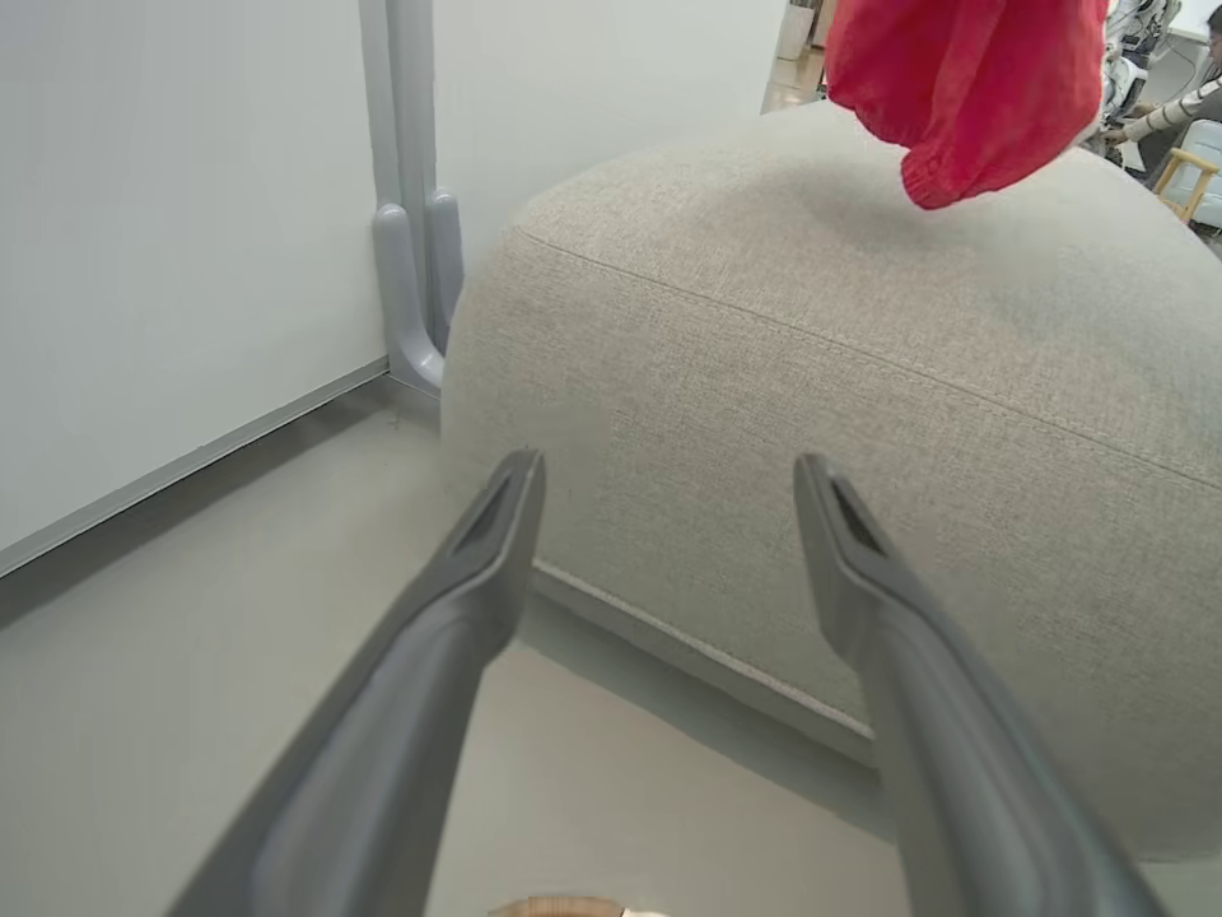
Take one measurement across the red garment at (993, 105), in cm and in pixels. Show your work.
Physical size ≈ 12.6 cm
Edge pixels: (836, 105), (1099, 105)
Size in pixels = 1099 - 836 = 263 px
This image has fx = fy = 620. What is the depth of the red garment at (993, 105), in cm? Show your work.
Distance = focal length · physical size / size in pixels = 620 · 12.6 / 263 = 29.7 cm
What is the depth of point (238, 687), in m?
0.437
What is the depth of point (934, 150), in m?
0.313
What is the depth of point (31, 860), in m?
0.332
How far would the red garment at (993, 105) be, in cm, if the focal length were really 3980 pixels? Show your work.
Distance = focal length · physical size / size in pixels = 3980 · 12.6 / 263 = 190.7 cm
